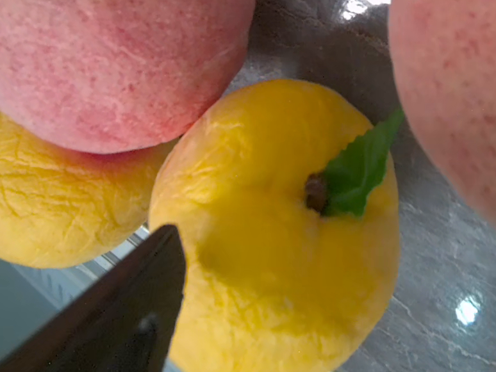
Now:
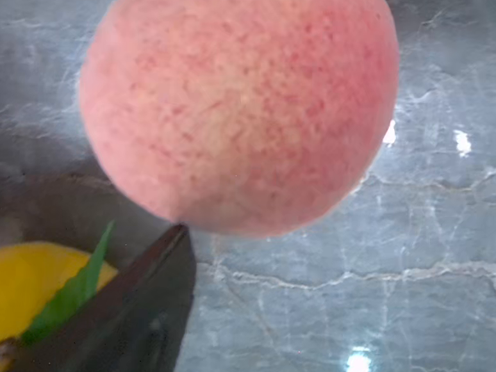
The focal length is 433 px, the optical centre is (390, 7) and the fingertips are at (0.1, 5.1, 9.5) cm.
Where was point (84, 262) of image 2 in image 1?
[368, 126]
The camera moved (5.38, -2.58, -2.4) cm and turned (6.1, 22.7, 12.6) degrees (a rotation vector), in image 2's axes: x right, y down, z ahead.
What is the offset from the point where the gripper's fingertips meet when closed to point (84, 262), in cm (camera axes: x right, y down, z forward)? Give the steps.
In image 1: (368, 126)
Lens distortion: small
Corrected for the turn = (368, 126) rotated by (-6.1, -22.7, -12.6) degrees = (217, 214)
Disparity in x = 217 − 84 = 133 px
Pixels from centre = 217 − 390 = -173 px
Depth = (focal length × move right − pixels from centre × move ahead) / disparity = (433 × 5.38 − (-173) × (-2.4)) / 133 = (2329.54 − 415.2) / 133 = 1914.34 / 133 = 14.4 cm
Right of the camera ≈ -10.2 cm
Down from the camera ≈ 8.0 cm
From the fingertips = (right, down, depth) − fingertips = (-10.2, 8.0, 14.4) − (0.1, 5.1, 9.5) = (-10.3, 2.9, 4.9) cm
Between the fingers? no
